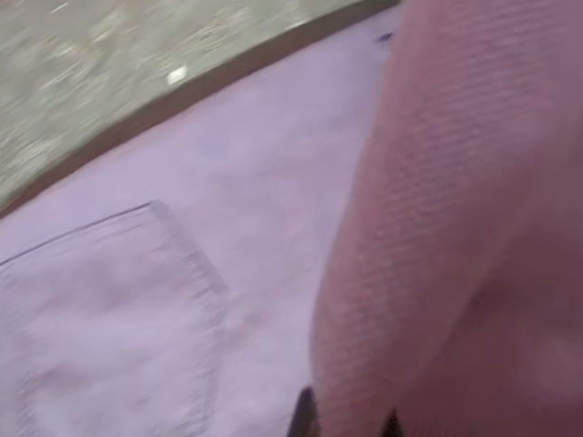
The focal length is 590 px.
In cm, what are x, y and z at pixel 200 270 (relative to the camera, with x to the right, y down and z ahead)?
(-5.0, 2.4, 35.4)

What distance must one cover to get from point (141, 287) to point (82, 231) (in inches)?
2.04

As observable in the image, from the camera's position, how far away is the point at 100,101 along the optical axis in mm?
372

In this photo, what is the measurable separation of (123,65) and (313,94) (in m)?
0.126

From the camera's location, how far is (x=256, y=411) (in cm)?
34.7

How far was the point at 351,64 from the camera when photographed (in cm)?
30.8

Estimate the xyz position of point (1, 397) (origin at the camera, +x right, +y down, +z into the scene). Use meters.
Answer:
(-0.178, 0.098, 0.412)

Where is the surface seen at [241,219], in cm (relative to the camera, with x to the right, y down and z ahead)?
(-2.7, -0.2, 34.1)

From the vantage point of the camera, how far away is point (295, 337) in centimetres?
33.3

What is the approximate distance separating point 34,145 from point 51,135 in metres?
0.015

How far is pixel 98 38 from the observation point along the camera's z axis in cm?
36.9

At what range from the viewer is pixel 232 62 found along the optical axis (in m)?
0.335

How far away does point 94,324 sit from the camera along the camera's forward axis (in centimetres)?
38.4

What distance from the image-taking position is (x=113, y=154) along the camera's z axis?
1.214ft

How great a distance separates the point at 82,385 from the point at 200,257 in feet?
0.354

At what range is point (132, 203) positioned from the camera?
0.368 metres

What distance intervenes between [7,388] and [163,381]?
112 millimetres
